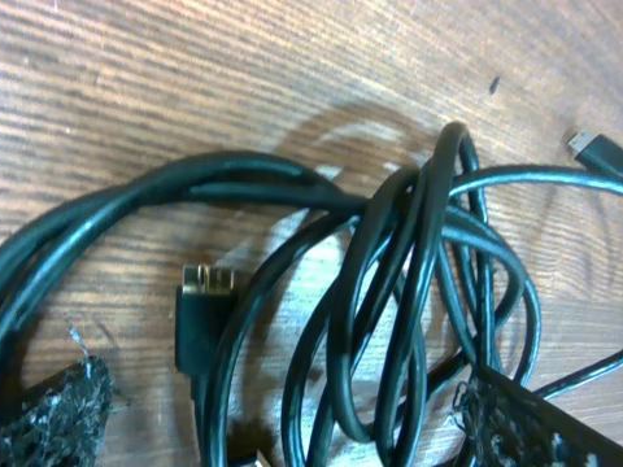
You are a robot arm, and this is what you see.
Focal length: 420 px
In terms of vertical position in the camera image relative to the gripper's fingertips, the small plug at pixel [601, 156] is further up.
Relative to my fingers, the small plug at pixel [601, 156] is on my right.
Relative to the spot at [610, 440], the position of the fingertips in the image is higher.
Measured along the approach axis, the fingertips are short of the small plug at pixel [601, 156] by 11.2 cm.
